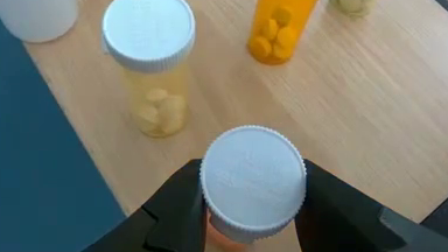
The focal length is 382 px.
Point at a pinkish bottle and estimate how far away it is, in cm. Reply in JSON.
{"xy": [252, 186], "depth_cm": 8.7}
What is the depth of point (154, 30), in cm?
10.6
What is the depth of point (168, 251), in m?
0.060
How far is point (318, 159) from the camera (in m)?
0.156
